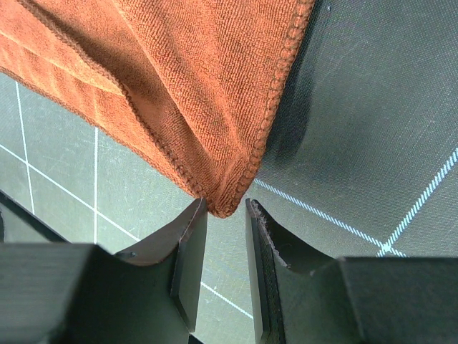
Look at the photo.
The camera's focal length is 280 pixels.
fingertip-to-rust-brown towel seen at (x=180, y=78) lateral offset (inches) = 0.9 left
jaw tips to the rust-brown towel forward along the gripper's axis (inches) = 1.8
